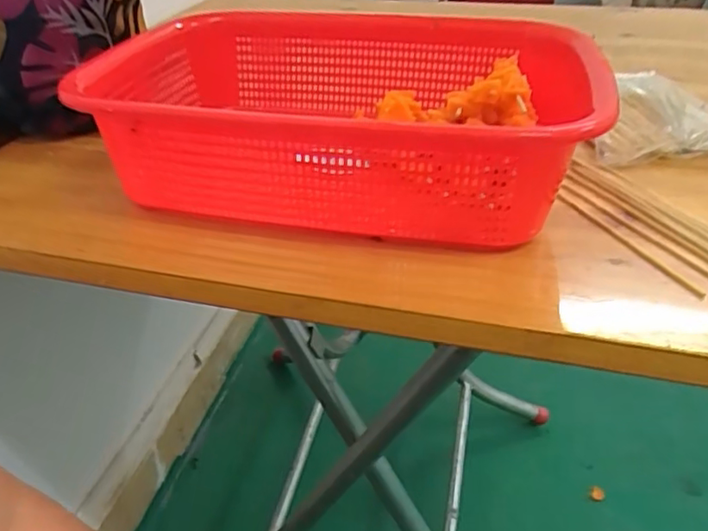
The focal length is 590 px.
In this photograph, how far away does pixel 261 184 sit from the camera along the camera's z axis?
1.172 feet

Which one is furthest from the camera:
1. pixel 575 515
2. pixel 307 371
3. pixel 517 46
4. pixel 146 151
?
pixel 575 515

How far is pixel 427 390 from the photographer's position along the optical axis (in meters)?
0.580

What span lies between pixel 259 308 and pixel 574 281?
7.13 inches

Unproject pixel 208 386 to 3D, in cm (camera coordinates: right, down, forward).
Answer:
(-28.1, 23.3, 111.3)

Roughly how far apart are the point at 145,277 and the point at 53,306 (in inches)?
14.68

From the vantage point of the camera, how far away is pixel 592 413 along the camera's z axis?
1176 millimetres

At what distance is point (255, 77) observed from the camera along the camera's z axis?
1.781 ft

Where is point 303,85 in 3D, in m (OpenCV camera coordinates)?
(-0.048, -0.162, 0.544)

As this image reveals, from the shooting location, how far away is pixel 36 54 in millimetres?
458

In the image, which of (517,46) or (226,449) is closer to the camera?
(517,46)

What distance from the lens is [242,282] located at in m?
0.338

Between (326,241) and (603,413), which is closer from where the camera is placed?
(326,241)

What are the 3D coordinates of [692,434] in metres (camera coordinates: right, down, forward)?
(0.638, 0.324, 1.157)

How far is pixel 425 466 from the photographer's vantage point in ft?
3.794

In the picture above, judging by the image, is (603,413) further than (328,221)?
Yes

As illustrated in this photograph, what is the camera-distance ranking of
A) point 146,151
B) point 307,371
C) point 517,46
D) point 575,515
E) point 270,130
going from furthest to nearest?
point 575,515, point 307,371, point 517,46, point 146,151, point 270,130

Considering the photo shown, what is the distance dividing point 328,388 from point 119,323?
259mm

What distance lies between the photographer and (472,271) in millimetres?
348

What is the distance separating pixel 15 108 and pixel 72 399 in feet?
1.266

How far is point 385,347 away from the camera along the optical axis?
4.829ft

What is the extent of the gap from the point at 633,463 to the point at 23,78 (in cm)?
112.5

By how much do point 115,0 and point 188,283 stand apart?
0.281m
